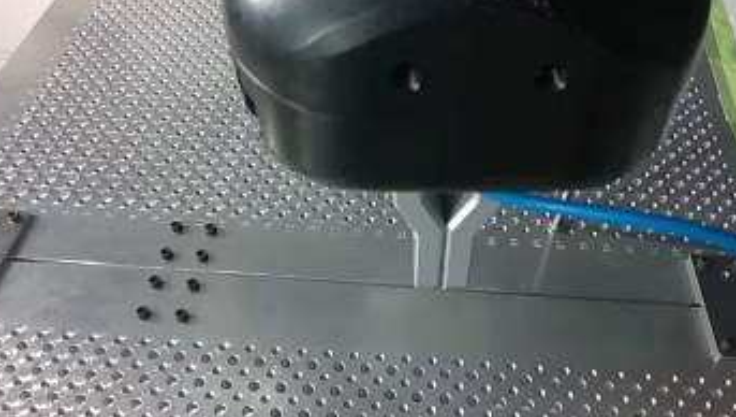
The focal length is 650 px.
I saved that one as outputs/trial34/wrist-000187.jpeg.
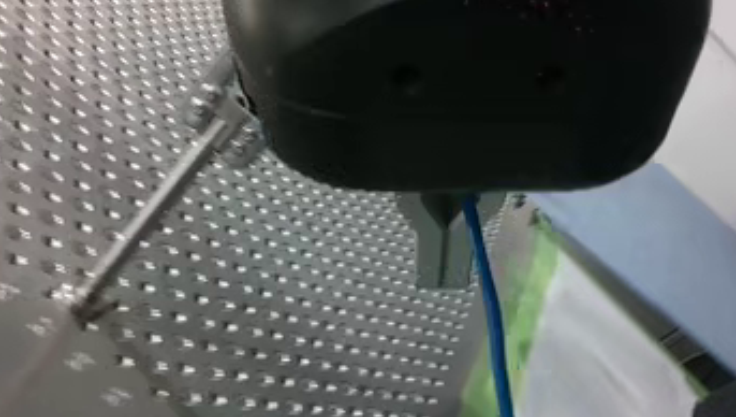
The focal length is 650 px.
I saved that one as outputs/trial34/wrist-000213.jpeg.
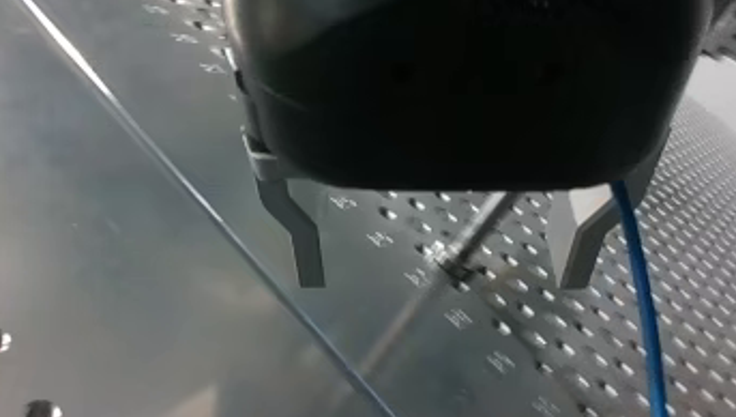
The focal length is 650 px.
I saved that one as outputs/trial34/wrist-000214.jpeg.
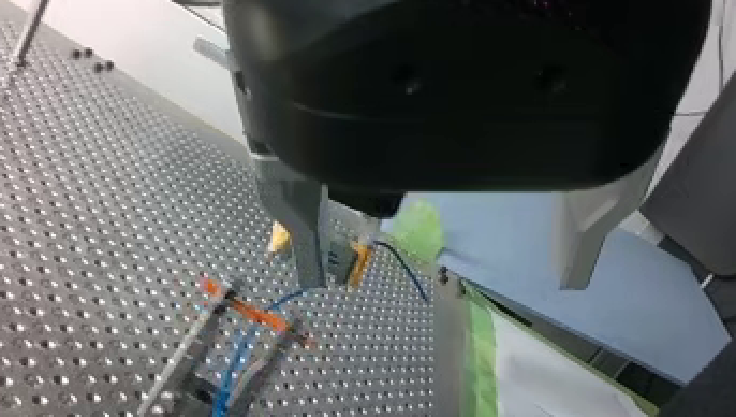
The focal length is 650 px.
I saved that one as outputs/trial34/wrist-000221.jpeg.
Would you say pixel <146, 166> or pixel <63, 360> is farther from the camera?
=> Pixel <146, 166>.
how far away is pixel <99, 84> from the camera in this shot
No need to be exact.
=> The camera is 768 mm from pixel <99, 84>.
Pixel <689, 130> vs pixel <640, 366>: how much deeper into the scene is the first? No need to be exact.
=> 529 mm.
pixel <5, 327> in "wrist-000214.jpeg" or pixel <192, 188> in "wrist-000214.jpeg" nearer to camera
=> Pixel <5, 327> in "wrist-000214.jpeg", by the look of it.
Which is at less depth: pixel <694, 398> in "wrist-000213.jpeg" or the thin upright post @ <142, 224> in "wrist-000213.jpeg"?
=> The thin upright post @ <142, 224> in "wrist-000213.jpeg" sits closer.
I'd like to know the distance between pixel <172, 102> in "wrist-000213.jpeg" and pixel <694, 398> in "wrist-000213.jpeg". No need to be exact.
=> Just about 733 mm.
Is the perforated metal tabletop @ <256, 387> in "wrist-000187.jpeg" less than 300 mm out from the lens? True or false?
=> False
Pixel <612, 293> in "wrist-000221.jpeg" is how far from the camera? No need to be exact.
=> The camera is 1059 mm from pixel <612, 293> in "wrist-000221.jpeg".
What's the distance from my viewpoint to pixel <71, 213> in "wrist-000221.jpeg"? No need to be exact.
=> Maybe 512 mm.
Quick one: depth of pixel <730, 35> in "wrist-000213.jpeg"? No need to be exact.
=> Approximately 1297 mm.
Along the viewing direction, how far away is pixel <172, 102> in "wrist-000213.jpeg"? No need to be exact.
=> The camera is 438 mm from pixel <172, 102> in "wrist-000213.jpeg".
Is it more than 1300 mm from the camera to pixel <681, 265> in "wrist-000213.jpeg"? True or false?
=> False
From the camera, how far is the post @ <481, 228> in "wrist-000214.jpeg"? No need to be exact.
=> The camera is 229 mm from the post @ <481, 228> in "wrist-000214.jpeg".
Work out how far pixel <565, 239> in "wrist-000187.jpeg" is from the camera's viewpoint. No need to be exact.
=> About 570 mm from the camera.
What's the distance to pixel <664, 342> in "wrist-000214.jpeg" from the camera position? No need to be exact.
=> The camera is 271 mm from pixel <664, 342> in "wrist-000214.jpeg".
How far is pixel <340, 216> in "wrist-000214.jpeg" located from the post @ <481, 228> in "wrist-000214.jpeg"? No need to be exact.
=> Close to 50 mm.
